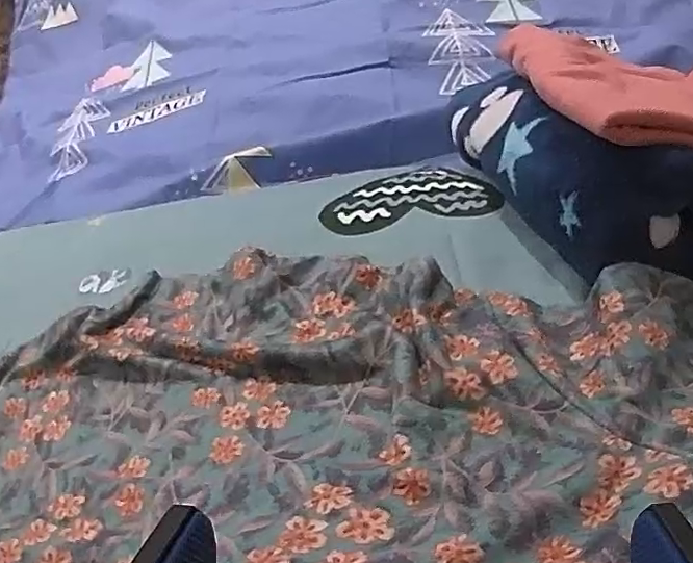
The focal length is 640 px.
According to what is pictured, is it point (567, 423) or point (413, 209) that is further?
point (413, 209)

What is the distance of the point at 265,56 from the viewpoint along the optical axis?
36.08 inches

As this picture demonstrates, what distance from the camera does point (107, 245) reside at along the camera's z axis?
21.49 inches

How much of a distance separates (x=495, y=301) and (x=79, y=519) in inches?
10.00

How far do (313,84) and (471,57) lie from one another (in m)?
0.218

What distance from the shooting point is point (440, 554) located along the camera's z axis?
230mm

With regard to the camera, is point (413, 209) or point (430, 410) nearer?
point (430, 410)

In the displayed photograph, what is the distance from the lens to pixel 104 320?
40.0 cm

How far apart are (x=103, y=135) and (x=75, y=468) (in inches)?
28.06

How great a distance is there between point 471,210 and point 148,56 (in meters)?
0.769

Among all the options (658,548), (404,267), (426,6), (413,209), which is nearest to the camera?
(658,548)

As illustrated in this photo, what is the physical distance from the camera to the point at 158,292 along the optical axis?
0.439 meters

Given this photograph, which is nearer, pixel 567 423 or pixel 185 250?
pixel 567 423

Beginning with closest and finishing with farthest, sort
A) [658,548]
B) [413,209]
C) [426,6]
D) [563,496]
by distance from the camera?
[658,548], [563,496], [413,209], [426,6]

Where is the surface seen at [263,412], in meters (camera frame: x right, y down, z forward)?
(-0.044, 0.067, 0.328)

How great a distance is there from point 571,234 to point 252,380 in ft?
0.663

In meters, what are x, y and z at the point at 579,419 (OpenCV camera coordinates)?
(0.107, 0.063, 0.278)

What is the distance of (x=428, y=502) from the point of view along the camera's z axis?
0.852 ft

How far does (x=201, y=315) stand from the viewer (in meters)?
0.410

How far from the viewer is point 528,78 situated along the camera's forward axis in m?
0.466

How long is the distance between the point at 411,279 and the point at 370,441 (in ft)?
0.333

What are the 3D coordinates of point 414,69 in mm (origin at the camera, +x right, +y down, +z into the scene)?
(86, -287, 830)

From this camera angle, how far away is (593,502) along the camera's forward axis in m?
0.241
